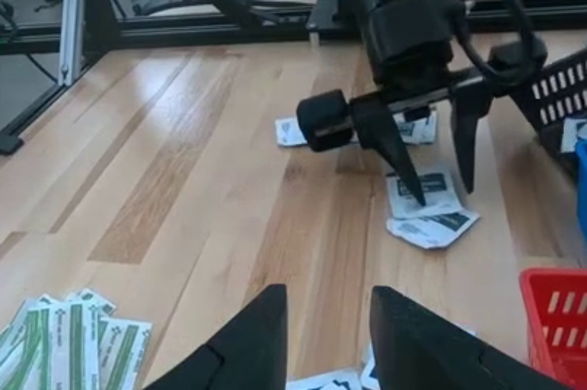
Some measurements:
Prompt: How far should the hand move laterally to line up with the white packet at x=431, y=233? Answer in centimeters.
Response: right by 9.3 cm

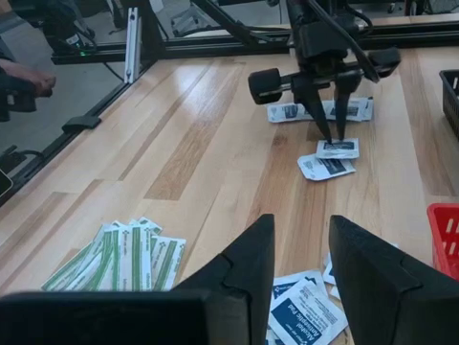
Prompt: How far should the hand move laterally to line up with the white antiseptic packet at x=341, y=149? Answer in centimeters.
Response: right by 7.3 cm

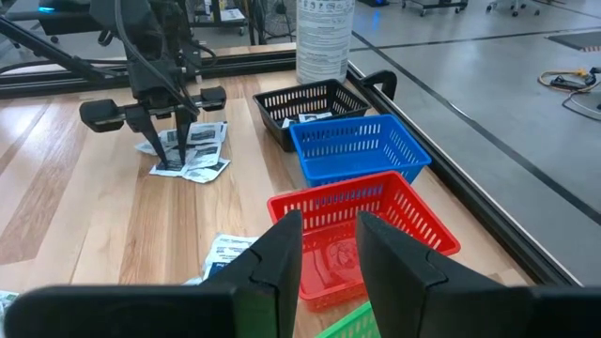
Prompt: How far should the hand move laterally to line up with the red basket at x=378, y=193? Answer in centimeters.
Response: right by 7.8 cm

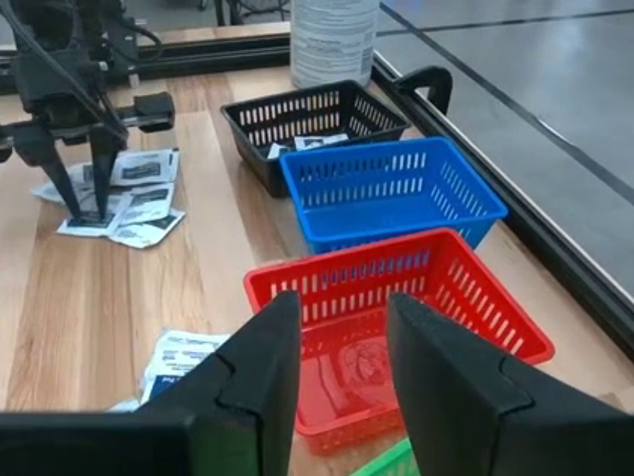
Prompt: How far should the hand move laterally to line up with the red basket at x=426, y=265? Answer in centimeters.
Response: right by 8.1 cm

